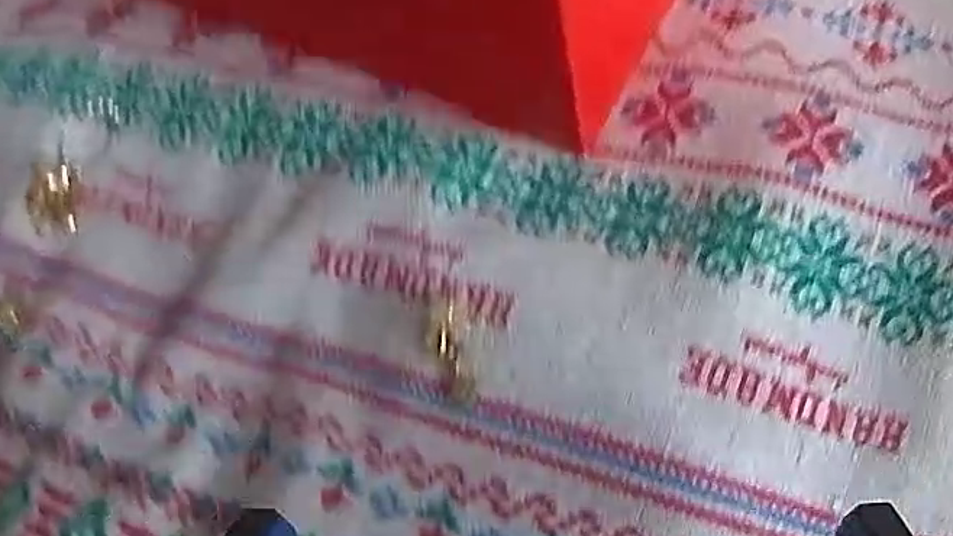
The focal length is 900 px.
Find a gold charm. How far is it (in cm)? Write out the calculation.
Position in the image: (448, 338)
Edges: (440, 303), (455, 400)
Size in the image = sqrt((455 - 440)^2 + (400 - 303)^2) = 98 px
True size: about 1.8 cm
Distance = focal length * true size / size in the image = 900 * 1.8 / 98 = 16.5 cm
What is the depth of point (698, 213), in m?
0.159
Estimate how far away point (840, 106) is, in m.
0.164
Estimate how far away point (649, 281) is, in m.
0.155
